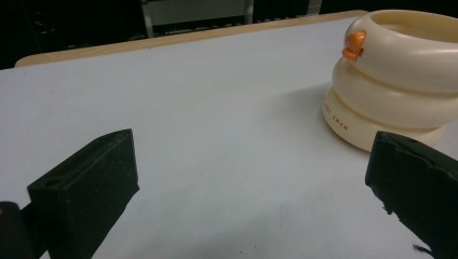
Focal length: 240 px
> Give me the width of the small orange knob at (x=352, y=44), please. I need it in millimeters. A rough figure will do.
13 millimetres.
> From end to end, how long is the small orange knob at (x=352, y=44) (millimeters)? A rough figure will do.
22 millimetres.
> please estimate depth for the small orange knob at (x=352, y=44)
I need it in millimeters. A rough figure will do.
177 millimetres.
